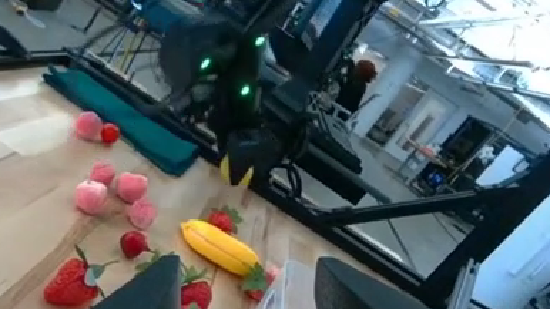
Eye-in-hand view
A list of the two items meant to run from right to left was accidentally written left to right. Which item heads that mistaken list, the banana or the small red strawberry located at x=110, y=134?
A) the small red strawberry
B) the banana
A)
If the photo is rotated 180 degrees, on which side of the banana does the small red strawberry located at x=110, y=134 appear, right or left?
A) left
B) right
B)
